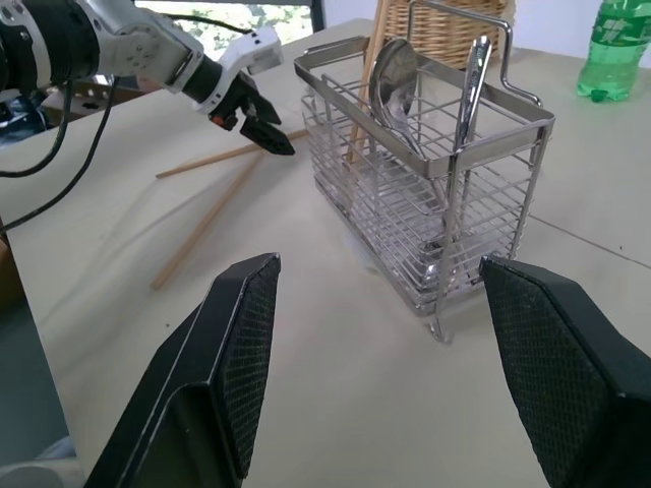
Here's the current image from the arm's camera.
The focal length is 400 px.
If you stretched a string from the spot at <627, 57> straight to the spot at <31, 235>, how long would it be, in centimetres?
71.1 centimetres
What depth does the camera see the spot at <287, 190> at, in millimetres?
437 millimetres
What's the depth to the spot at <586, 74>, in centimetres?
49.3 centimetres
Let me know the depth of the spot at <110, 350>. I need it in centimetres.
31.1 centimetres
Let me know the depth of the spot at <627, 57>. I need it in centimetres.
47.1 centimetres
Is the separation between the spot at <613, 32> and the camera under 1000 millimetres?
yep
